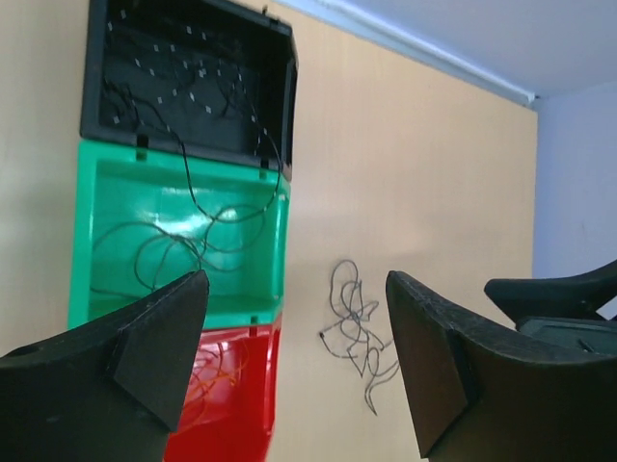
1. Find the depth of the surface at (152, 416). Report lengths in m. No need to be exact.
approximately 0.10 m
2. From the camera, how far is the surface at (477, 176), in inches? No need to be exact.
approximately 24 in
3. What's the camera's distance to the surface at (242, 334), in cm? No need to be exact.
approximately 29 cm
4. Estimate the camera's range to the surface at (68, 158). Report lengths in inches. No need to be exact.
approximately 11 in
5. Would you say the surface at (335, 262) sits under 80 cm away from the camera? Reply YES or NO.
YES
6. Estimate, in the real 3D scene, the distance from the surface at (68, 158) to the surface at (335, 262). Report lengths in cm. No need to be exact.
approximately 28 cm
